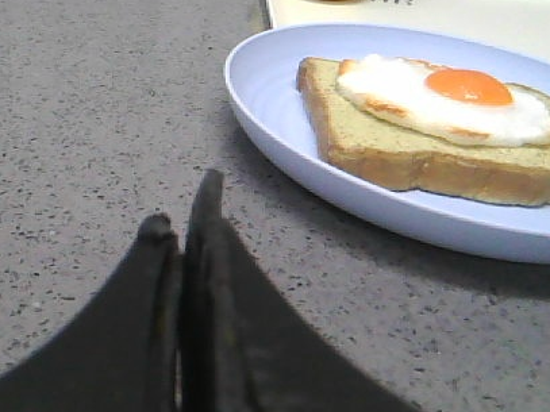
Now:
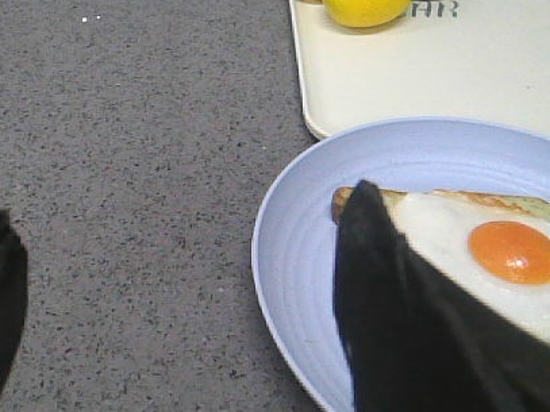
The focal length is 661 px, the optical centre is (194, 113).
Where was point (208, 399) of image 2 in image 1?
[172, 179]
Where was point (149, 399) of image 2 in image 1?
[113, 173]
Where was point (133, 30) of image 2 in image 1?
out of view
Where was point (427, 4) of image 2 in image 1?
out of view
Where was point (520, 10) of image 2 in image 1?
[468, 7]
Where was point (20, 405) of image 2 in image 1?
out of view
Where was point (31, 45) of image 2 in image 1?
out of view
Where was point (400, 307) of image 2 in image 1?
on the gripper
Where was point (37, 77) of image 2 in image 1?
out of view
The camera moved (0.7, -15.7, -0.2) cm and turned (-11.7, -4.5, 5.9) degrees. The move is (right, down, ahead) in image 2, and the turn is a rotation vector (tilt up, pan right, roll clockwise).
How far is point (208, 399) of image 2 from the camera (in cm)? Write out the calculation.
In image 1: (172, 179)
Lens distortion: small
Corrected for the turn = (172, 179) rotated by (11.7, 4.5, -5.9) degrees = (224, 43)
Shift in y = 43 − 399 = -356 px
Pixels from centre = 43 − 113 = -70 px
Depth = (focal length × move down − pixels from centre × move ahead) / shift = (661 × (-15.7) − (-70) × (-0.2)) / (-356) = (-10377.7 − 14) / (-356) = -10391.7 / (-356) = 29.2 cm
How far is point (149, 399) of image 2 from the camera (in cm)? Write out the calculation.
In image 1: (113, 173)
Lens distortion: small
Corrected for the turn = (113, 173) rotated by (11.7, 4.5, -5.9) degrees = (165, 43)
Shift in y = 43 − 399 = -356 px
Pixels from centre = 43 − 113 = -70 px
Depth = (focal length × move down − pixels from centre × move ahead) / shift = (661 × (-15.7) − (-70) × (-0.2)) / (-356) = (-10377.7 − 14) / (-356) = -10391.7 / (-356) = 29.2 cm
